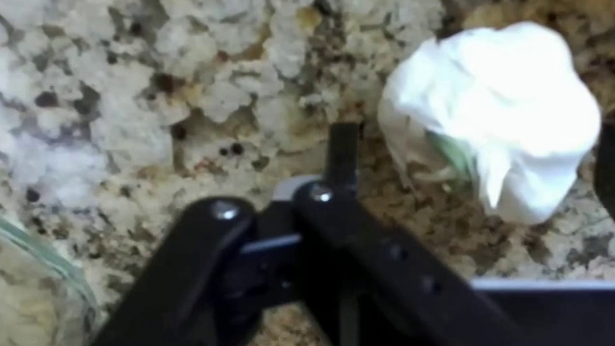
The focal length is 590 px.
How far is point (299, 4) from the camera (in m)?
0.154
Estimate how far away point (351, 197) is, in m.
0.122
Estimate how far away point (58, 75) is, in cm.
16.1
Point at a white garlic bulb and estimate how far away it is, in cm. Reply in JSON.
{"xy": [499, 113], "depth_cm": 12.7}
